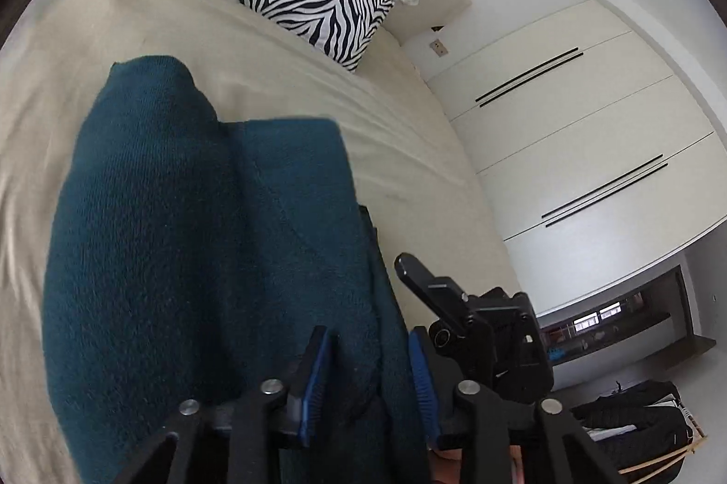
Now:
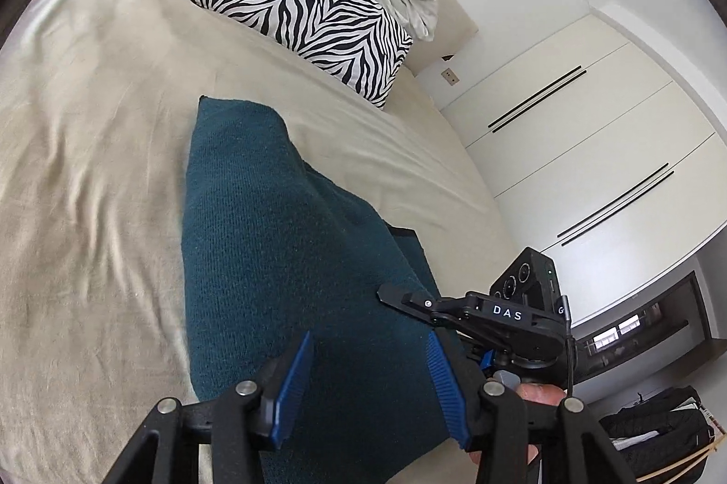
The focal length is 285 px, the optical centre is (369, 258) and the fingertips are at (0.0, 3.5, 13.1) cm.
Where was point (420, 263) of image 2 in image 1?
[367, 245]
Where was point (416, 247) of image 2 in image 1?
[365, 226]
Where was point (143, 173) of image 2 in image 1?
[42, 159]
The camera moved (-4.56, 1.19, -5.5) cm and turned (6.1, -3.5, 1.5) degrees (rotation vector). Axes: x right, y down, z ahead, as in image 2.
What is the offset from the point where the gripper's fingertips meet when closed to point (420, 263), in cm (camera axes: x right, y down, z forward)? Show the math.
In image 1: (367, 245)
Lens distortion: small
Corrected for the turn = (367, 245) rotated by (-6.1, 3.5, -1.5) degrees = (385, 275)
Shift in x = 385 - 420 = -35 px
Pixels from centre = 385 - 369 = 16 px
Depth = (focal length * move right - pixels from centre * move ahead) / shift = (285 * (-4.56) - 16 * (-5.5)) / (-35) = (-1299.6 - (-88)) / (-35) = -1211.6 / (-35) = 34.6 cm
Right of the camera = (x - centre x) * depth / focal length = (420 - 369) * 34.6 / 285 = 6.2 cm
Down from the camera = (y - centre y) * depth / focal length = (263 - 258) * 34.6 / 285 = 0.6 cm
From the fingertips = (right, down, depth) - fingertips = (6.2, 0.6, 34.6) - (0.0, 3.5, 13.1) = (6.2, -2.9, 21.5) cm
Between the fingers? no
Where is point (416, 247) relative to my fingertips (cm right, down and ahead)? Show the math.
In image 1: (365, 226)
Lens distortion: small
Corrected for the turn = (365, 226) rotated by (-6.1, 3.5, -1.5) degrees = (382, 256)
Shift in x = 382 - 416 = -34 px
Pixels from centre = 382 - 369 = 13 px
Depth = (focal length * move right - pixels from centre * move ahead) / shift = (285 * (-4.56) - 13 * (-5.5)) / (-34) = (-1299.6 - (-71.5)) / (-34) = -1228.1 / (-34) = 36.1 cm
Right of the camera = (x - centre x) * depth / focal length = (416 - 369) * 36.1 / 285 = 6.0 cm
Down from the camera = (y - centre y) * depth / focal length = (247 - 258) * 36.1 / 285 = -1.4 cm
From the fingertips = (right, down, depth) - fingertips = (6.0, -1.4, 36.1) - (0.0, 3.5, 13.1) = (6.0, -4.9, 23.0) cm
Between the fingers? no
